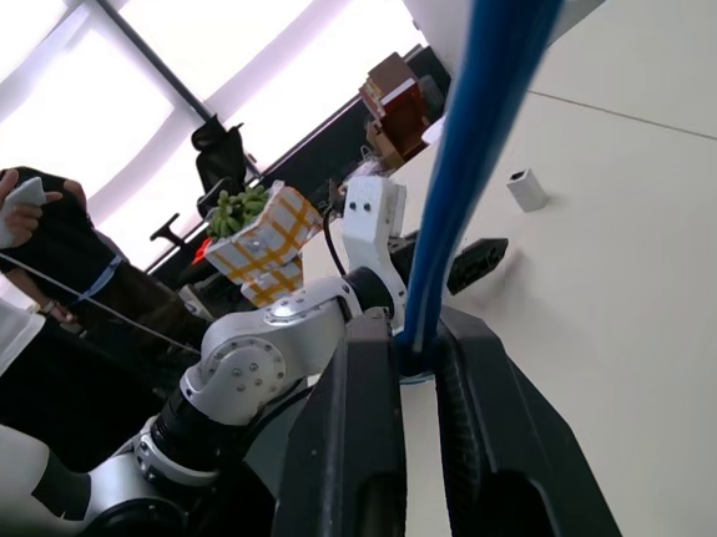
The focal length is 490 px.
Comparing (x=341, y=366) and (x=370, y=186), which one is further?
(x=370, y=186)

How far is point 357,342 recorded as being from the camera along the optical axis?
0.077 meters

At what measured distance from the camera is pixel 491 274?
40.4 cm

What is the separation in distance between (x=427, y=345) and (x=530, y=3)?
5.4 centimetres

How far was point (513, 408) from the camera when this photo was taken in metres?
0.065

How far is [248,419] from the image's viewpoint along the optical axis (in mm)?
336

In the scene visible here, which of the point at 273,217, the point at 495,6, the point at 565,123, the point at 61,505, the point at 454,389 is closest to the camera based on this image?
the point at 495,6

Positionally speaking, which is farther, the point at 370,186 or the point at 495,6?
the point at 370,186

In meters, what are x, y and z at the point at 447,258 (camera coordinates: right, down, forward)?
(0.012, -0.001, 0.068)

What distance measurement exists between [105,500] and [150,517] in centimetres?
3.2

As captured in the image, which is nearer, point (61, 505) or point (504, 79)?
point (504, 79)

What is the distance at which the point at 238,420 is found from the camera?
0.331 meters

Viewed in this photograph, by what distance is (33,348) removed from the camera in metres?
0.836

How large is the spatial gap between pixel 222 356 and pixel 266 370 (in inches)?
1.16

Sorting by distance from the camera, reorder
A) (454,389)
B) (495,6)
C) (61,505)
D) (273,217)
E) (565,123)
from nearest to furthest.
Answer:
1. (495,6)
2. (454,389)
3. (61,505)
4. (565,123)
5. (273,217)

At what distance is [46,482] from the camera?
30.9cm

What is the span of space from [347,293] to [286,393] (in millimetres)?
84

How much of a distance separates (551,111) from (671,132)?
17.0 cm

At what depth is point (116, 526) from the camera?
316 millimetres

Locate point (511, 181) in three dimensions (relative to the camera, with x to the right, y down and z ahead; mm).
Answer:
(130, -74, 417)

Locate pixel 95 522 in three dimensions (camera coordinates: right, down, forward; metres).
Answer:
(-0.172, 0.166, 0.315)

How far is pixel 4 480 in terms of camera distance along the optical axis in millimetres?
292

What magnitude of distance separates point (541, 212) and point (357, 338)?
383 millimetres
